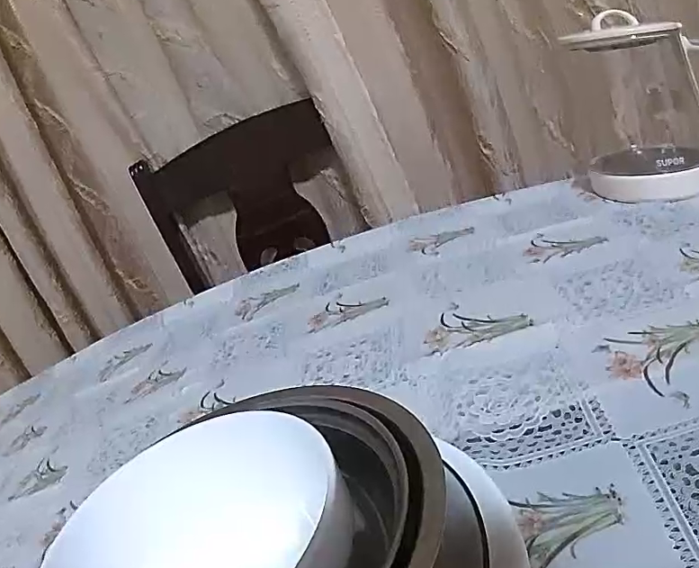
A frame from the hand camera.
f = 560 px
the spot at [623, 447]/the spot at [235, 331] farther from lens: The spot at [235, 331]
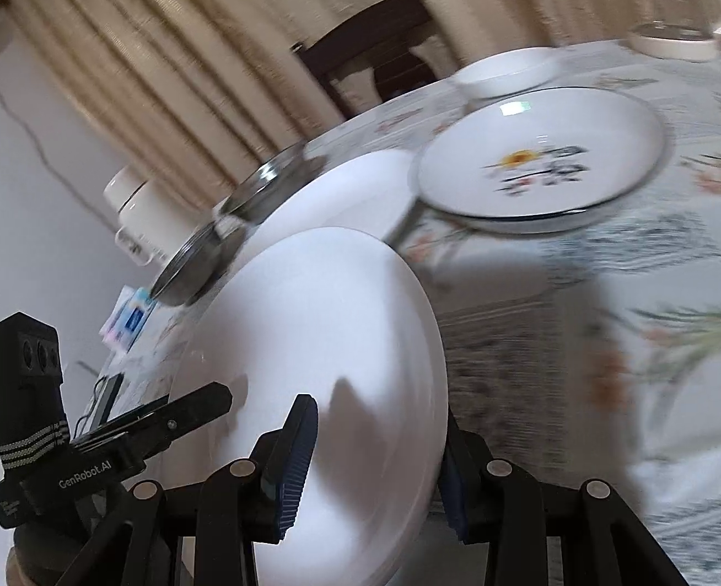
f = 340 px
the spot at [500, 98]/the spot at [349, 303] farther from lens: The spot at [500, 98]
